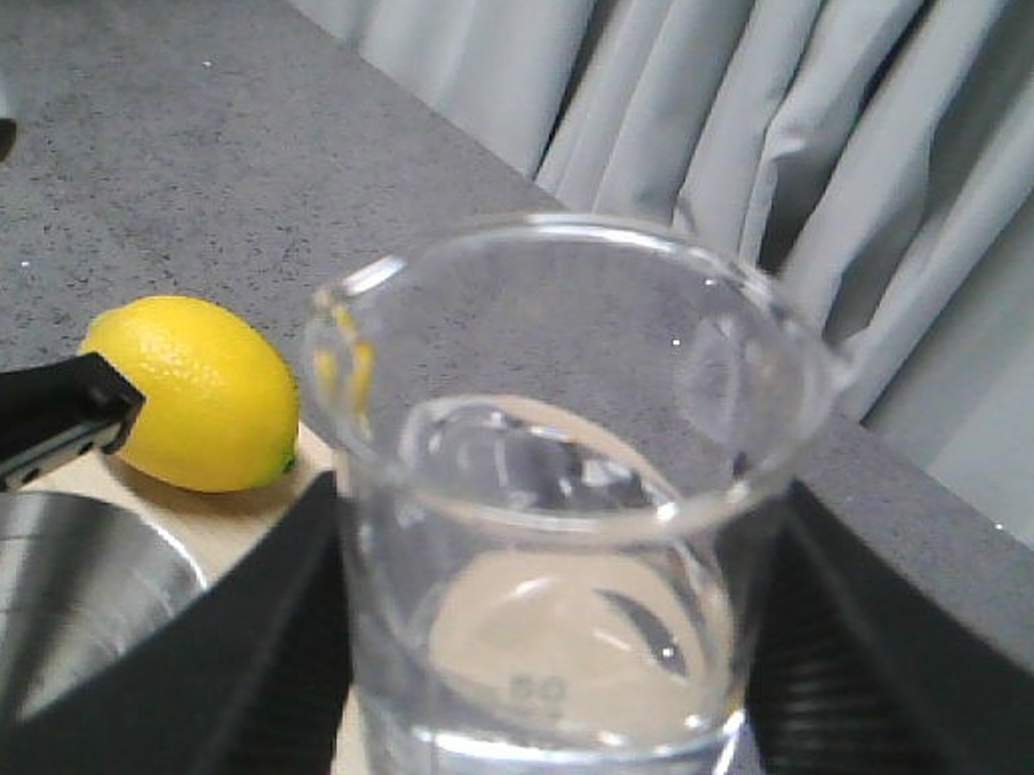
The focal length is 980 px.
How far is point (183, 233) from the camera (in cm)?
53.1
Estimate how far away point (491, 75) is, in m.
0.728
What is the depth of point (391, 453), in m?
0.136
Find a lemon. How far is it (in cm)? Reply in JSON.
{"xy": [215, 429], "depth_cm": 34.6}
